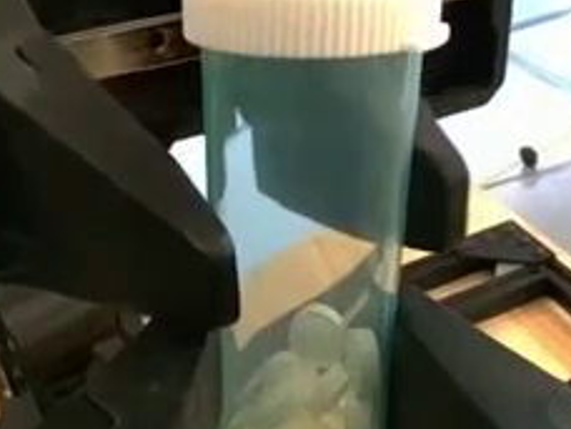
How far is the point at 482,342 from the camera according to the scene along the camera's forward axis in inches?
3.50

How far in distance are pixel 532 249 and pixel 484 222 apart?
67 mm

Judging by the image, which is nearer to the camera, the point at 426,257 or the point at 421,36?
the point at 421,36

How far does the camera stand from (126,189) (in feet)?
0.315

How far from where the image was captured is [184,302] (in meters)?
0.094

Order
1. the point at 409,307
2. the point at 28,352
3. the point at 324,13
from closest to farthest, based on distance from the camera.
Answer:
the point at 324,13 < the point at 409,307 < the point at 28,352

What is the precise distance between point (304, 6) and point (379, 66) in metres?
0.010

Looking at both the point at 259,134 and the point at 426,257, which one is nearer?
the point at 259,134

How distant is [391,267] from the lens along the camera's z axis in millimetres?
93

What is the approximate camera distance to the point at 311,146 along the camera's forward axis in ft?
0.272

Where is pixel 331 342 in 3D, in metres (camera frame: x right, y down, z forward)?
(0.005, 0.014, 0.092)

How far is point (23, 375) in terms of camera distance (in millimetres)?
531

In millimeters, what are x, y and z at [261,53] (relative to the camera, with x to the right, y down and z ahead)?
(-2, -16, 79)

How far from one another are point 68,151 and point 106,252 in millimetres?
14

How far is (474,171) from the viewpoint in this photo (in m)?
2.436

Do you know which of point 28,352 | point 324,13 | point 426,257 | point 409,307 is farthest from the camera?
point 426,257

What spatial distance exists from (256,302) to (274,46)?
0.097 feet

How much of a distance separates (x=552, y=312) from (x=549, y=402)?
58.3 centimetres

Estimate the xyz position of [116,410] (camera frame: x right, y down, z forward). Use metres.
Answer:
(-0.015, 0.017, 0.071)

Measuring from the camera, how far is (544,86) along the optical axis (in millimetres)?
2790

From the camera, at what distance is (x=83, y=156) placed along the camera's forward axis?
98 mm
